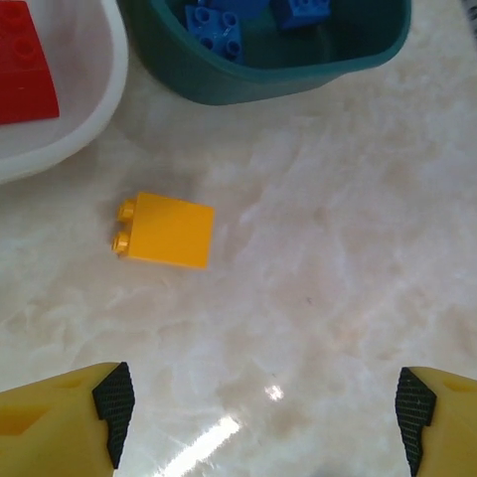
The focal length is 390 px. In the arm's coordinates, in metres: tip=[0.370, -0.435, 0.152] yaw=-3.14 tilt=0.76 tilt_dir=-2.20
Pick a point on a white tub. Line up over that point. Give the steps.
White tub: at (79, 124)
Going straight down, the gripper lands at: (141, 334)
Error right in the picture ≈ -0.041 m
Error up in the picture ≈ 0.082 m
Picture right, in the arm's axes = (cos(yaw), sin(yaw)) = (cos(-3.14), sin(-3.14)) = (-1.000, -0.002)
Picture up, in the arm's axes = (-sin(yaw), cos(yaw)) = (0.002, -1.000)
Move = error right × picture right + error up × picture up = -0.041 × (-1.000, -0.002) + 0.082 × (0.002, -1.000) = (0.041, -0.082) m
New position = tip + move = (0.370, -0.435) + (0.041, -0.082) = (0.411, -0.517) m
Length of the move = √(0.041² + (-0.082)²) = 0.092 m
Lined up before moving (within 0.02 m)? 0.092 ≥ 0.02, so no
